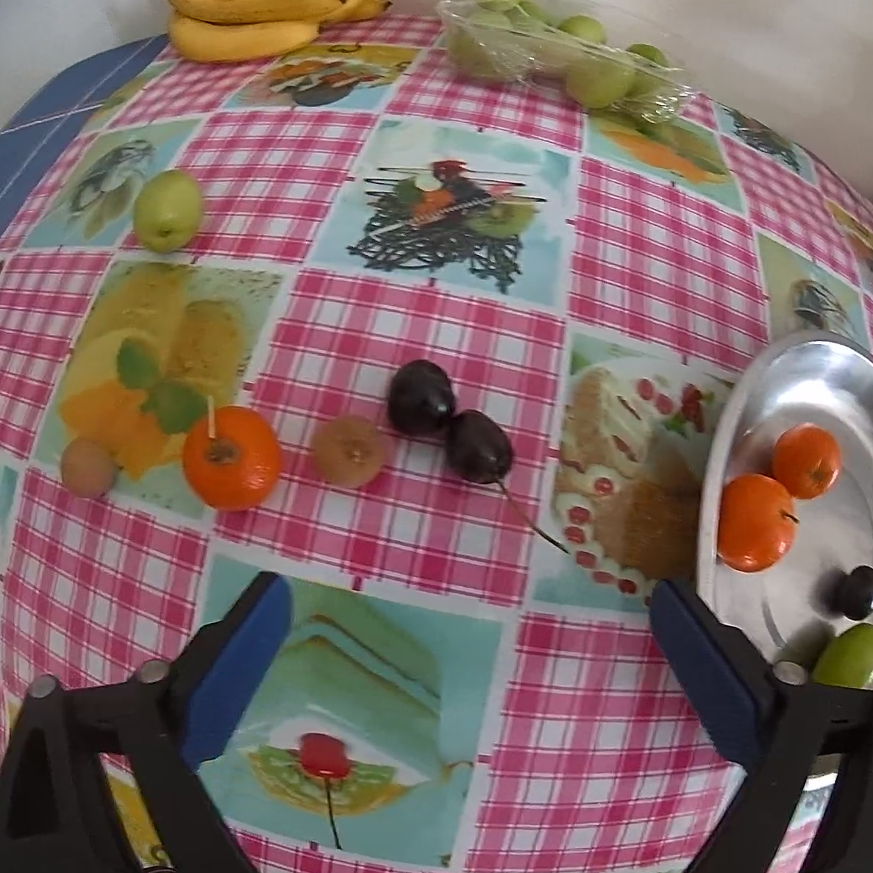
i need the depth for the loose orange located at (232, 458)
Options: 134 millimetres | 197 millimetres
134 millimetres
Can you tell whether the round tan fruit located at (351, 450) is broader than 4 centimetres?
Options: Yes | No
No
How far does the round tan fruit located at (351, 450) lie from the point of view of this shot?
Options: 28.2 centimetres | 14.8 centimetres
14.8 centimetres
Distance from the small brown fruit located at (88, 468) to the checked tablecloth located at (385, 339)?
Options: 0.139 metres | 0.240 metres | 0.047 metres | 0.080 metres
0.139 metres
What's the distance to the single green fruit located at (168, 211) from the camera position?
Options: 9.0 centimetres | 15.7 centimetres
15.7 centimetres
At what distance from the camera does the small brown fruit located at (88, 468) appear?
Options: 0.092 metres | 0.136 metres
0.136 metres
